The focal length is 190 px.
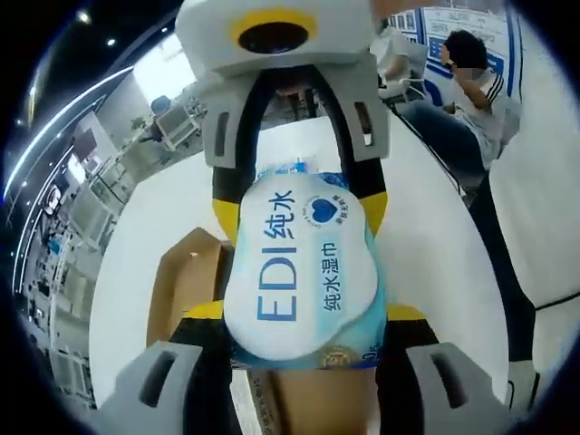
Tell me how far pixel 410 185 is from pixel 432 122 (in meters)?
0.680

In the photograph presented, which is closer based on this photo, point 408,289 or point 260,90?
point 260,90

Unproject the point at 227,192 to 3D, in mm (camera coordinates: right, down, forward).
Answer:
(-46, -18, 112)

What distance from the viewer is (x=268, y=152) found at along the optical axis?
502 millimetres

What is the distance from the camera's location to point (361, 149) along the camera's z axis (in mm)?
96

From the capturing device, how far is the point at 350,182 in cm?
10.8

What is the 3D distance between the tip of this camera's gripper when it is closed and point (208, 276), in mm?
147

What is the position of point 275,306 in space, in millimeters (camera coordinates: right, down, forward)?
(-11, 38, 78)

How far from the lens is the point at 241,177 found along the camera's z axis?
0.110 meters

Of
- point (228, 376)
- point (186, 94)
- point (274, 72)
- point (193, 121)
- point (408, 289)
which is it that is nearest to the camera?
point (228, 376)

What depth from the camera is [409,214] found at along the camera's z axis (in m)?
0.298

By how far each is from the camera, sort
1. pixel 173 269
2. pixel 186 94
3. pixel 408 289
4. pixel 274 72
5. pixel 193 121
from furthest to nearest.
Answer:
pixel 186 94 > pixel 193 121 > pixel 173 269 > pixel 408 289 > pixel 274 72

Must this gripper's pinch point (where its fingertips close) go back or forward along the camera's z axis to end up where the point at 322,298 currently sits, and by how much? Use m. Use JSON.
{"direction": "back", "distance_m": 0.046}

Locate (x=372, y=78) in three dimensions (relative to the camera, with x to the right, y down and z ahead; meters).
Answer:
(0.038, -0.076, 0.075)

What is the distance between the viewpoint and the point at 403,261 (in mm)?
256

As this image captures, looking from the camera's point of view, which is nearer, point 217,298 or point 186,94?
point 217,298

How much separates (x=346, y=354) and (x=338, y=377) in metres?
0.179

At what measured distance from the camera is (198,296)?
0.695 ft

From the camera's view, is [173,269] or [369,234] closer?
[369,234]

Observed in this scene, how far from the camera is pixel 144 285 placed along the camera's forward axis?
33.5 cm

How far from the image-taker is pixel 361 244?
9.2 centimetres

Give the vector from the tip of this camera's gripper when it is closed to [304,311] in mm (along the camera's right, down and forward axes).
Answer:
(4, -12, -48)

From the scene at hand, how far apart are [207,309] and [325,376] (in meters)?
0.202

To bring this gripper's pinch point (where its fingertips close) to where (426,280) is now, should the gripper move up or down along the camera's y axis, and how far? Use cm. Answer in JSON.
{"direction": "down", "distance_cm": 3.7}

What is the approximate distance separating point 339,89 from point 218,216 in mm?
106

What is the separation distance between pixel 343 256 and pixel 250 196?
6.3cm

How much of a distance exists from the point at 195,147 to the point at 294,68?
9.936 feet
